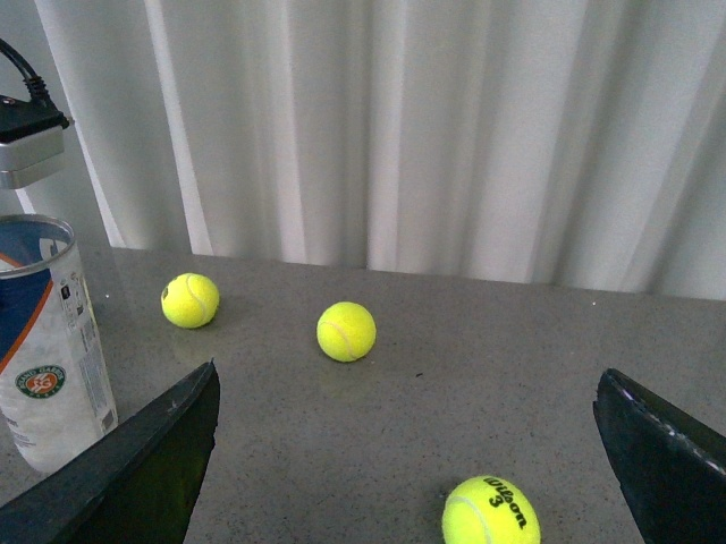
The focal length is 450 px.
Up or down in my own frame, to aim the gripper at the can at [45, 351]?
down
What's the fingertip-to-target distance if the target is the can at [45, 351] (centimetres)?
31.0 cm
